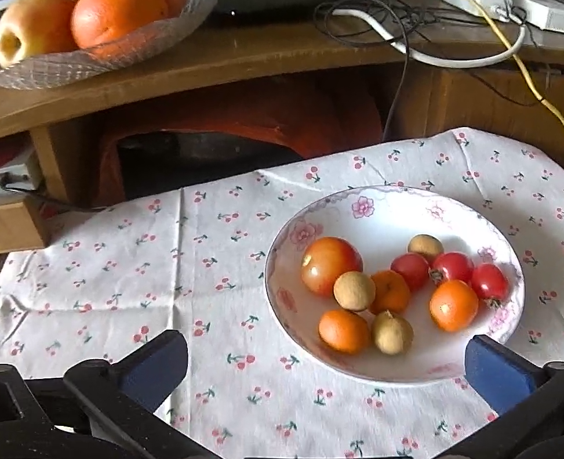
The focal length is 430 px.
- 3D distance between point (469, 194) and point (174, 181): 31.7 cm
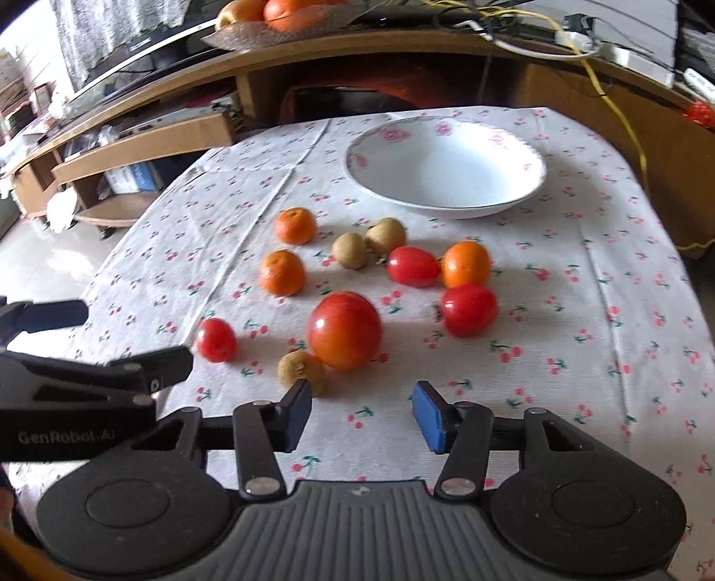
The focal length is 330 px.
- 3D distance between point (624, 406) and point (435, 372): 12.2 cm
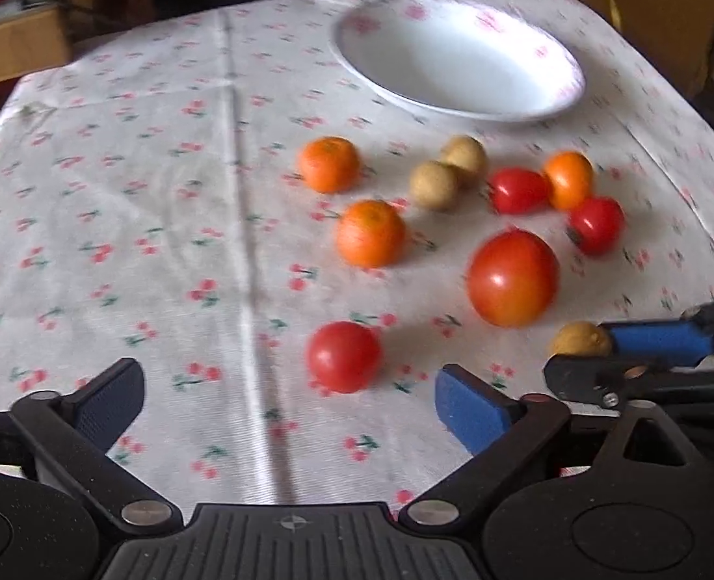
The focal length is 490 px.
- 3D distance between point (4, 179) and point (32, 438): 26.2 cm
